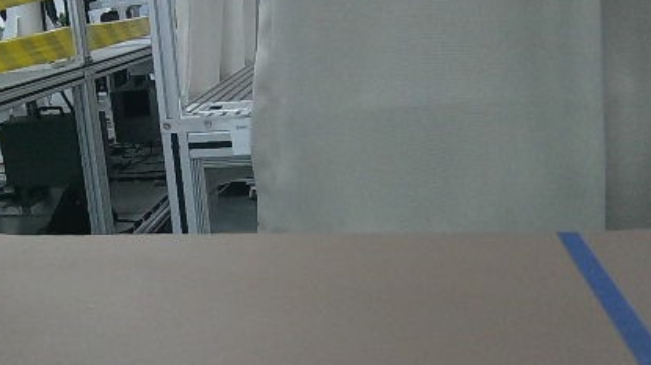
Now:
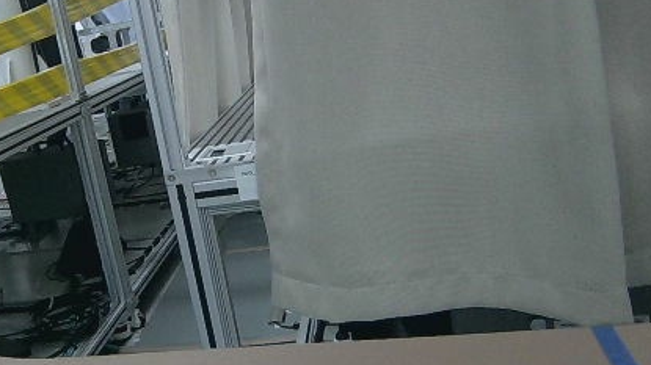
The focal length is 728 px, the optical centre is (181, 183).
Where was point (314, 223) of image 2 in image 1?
[303, 181]
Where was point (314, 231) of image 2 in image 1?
[302, 189]
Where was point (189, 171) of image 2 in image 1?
[184, 120]
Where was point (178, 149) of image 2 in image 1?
[176, 100]
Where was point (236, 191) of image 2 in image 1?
[229, 145]
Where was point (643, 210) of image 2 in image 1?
[628, 195]
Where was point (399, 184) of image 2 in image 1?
[390, 148]
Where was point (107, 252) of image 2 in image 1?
[97, 219]
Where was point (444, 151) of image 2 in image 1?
[438, 119]
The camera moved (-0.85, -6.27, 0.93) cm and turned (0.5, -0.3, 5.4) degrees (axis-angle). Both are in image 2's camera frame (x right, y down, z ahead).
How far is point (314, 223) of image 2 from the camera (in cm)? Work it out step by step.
Same point in image 1: (303, 181)
Lens distortion: small
With the camera's turn undone = (303, 181) rotated by (-0.5, 0.3, -5.4) degrees = (306, 176)
Shift in y = 176 - 223 = -47 px
Pixels from centre = 176 - 183 = -7 px
Depth = (focal length * move down - pixels from centre * move ahead) / shift = (728 * (-6.27) - (-7) * 0.93) / (-47) = (-4564.56 - (-6.51)) / (-47) = -4558.05 / (-47) = 97.0 cm
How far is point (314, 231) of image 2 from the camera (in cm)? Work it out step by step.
Same point in image 1: (302, 189)
Lens distortion: small
With the camera's turn undone = (302, 189) rotated by (-0.5, 0.3, -5.4) degrees = (306, 184)
Shift in y = 184 - 231 = -47 px
Pixels from centre = 184 - 183 = 1 px
Depth = (focal length * move down - pixels from centre * move ahead) / shift = (728 * (-6.27) - 1 * 0.93) / (-47) = (-4564.56 - 0.93) / (-47) = -4565.49 / (-47) = 97.1 cm
